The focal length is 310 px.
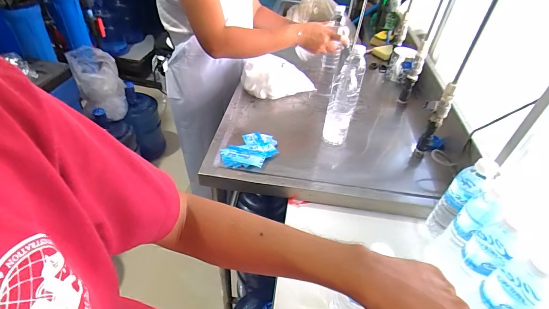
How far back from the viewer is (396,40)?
1.06 m

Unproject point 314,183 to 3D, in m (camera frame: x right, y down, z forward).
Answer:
(0.089, 0.064, 0.688)

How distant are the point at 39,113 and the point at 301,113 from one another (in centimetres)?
75.7

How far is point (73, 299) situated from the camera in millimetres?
198

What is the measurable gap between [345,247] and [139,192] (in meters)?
0.20

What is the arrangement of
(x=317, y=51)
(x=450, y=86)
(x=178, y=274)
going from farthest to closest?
1. (x=178, y=274)
2. (x=317, y=51)
3. (x=450, y=86)

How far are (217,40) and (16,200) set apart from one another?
0.71 metres

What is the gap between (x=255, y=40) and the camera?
0.82 meters

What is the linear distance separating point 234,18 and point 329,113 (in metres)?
0.62

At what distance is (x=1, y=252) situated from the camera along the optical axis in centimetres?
16.2

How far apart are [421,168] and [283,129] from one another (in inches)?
14.68

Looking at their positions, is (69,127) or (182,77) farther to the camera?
(182,77)

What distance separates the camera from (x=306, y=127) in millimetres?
860

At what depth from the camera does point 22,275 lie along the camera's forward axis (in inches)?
6.72

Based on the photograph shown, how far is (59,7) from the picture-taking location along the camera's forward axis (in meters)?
1.29

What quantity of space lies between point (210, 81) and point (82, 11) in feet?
2.96

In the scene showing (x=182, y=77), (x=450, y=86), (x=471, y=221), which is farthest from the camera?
(x=182, y=77)

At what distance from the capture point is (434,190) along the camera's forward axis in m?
0.76

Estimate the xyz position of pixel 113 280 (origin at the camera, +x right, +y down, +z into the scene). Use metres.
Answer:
(-0.157, 0.123, 0.299)

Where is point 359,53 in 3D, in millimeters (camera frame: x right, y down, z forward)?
(213, -256, 771)

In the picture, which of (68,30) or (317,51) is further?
(68,30)

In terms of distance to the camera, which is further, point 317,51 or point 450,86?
point 317,51

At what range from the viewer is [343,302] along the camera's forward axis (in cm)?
52.6
